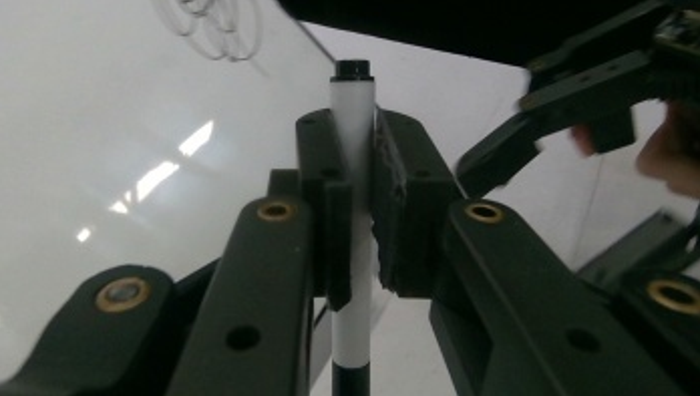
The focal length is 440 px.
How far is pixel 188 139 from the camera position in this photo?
9.06 inches

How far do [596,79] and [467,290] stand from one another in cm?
15.1

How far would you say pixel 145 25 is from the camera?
23.5 cm

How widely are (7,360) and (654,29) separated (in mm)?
293

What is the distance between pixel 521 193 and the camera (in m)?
0.337

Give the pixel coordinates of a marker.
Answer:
[353, 149]

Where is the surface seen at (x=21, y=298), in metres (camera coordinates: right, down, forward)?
(-0.134, 0.041, 0.171)

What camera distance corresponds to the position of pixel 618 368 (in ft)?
0.165

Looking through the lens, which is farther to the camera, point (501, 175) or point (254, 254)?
point (501, 175)

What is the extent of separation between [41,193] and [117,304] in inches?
6.54

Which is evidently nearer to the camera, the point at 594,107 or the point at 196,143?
the point at 594,107

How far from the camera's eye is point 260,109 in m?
0.260

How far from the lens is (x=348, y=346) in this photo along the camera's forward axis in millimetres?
110

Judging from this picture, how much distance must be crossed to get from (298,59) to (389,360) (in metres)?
0.197

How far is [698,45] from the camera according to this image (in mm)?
156

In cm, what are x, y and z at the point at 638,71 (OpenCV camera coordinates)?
(11.1, -4.9, 17.2)

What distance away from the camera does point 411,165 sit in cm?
8.6

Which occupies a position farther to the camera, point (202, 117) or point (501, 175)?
point (202, 117)
